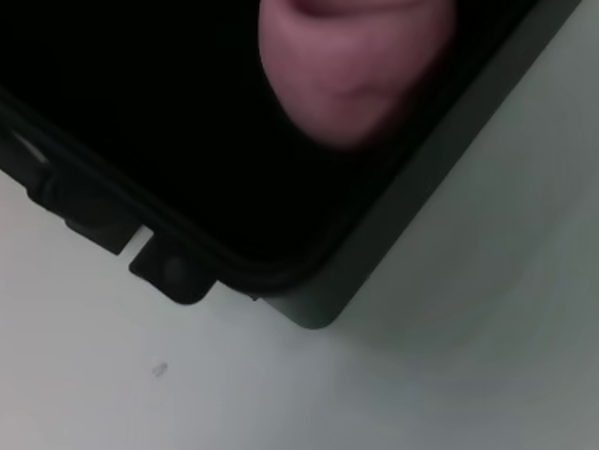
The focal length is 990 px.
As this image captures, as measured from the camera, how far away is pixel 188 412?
325 millimetres

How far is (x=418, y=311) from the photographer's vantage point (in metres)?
0.323

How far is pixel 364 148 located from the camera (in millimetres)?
302

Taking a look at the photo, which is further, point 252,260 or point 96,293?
point 96,293

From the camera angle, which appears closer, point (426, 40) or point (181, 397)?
point (426, 40)

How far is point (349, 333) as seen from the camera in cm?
32.3

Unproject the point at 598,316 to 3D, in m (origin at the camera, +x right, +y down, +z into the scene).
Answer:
(0.095, 0.029, 0.317)

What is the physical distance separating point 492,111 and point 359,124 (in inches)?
2.10

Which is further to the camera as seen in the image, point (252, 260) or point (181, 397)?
point (181, 397)

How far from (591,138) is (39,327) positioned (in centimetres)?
19.4

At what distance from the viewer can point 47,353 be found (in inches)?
13.20

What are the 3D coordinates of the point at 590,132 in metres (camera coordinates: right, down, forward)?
(0.095, -0.030, 0.327)

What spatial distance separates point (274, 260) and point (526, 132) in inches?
5.21

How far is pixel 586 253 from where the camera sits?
0.321m

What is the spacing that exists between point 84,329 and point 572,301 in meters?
0.161

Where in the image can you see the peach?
(356, 34)

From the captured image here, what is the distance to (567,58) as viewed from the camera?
33.2 cm

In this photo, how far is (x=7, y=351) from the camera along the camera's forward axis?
0.337 meters
